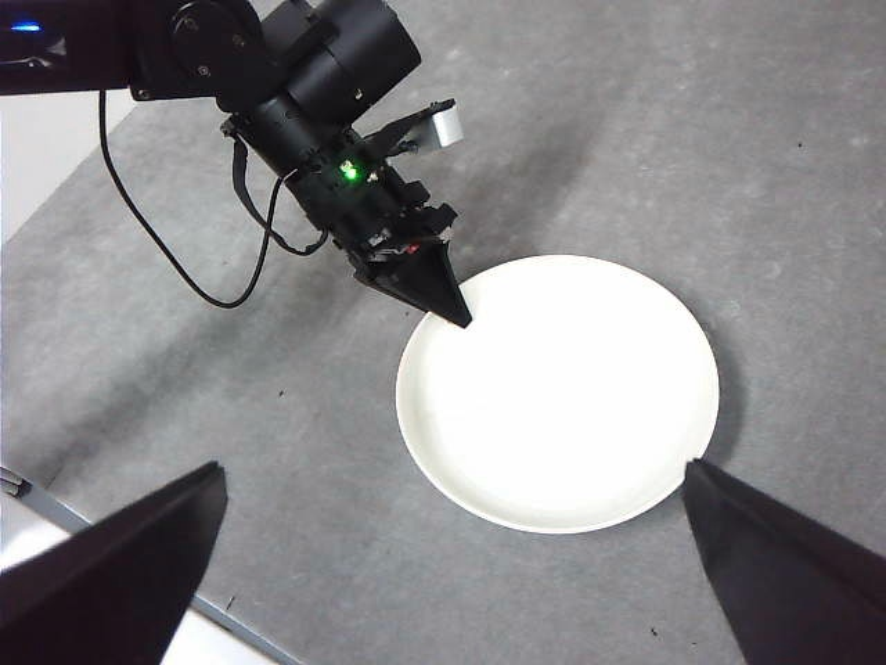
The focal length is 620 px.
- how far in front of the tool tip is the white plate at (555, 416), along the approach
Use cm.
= 27.1
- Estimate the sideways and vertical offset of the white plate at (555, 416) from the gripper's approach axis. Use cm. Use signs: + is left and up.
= -6.9, -13.7
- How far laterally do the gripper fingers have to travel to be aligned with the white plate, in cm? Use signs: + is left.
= -6.9
